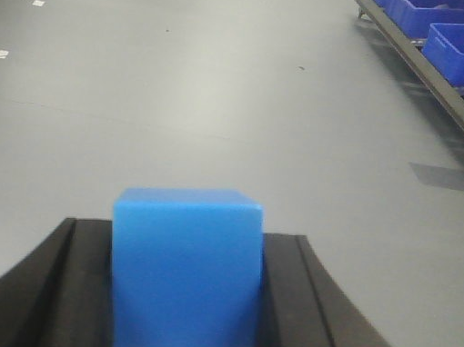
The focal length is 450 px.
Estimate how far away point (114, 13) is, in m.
2.406
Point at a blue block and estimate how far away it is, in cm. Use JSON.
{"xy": [187, 257], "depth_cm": 11.4}
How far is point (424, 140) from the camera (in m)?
1.974
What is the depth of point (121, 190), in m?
1.433
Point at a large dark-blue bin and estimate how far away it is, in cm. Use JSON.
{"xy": [409, 12], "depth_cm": 225.8}
